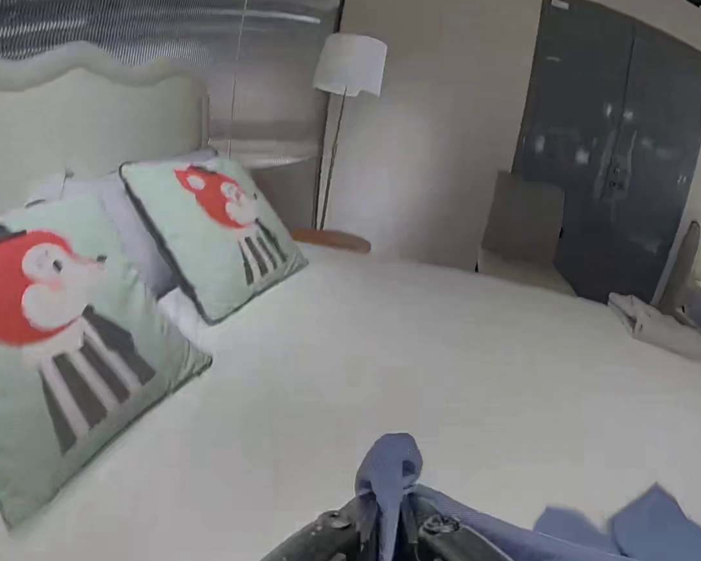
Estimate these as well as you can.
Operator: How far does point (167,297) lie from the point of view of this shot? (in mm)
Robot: Point (167,297) sits about 822 millimeters away.
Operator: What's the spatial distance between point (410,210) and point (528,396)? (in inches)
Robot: Best guess: 87.0 inches.
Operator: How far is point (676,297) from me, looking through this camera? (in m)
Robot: 2.117 meters from the camera.
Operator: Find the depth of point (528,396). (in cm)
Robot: Somewhere near 57.2 centimeters.
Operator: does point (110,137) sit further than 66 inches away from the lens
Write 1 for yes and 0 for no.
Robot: 0
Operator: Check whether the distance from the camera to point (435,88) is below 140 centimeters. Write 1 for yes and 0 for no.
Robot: 0
